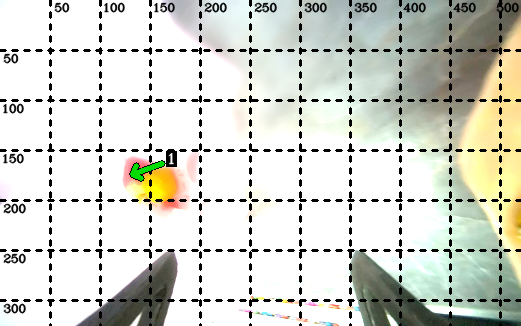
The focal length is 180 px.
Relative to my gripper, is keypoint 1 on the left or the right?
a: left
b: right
a
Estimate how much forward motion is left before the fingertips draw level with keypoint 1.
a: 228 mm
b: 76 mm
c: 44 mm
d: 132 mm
a
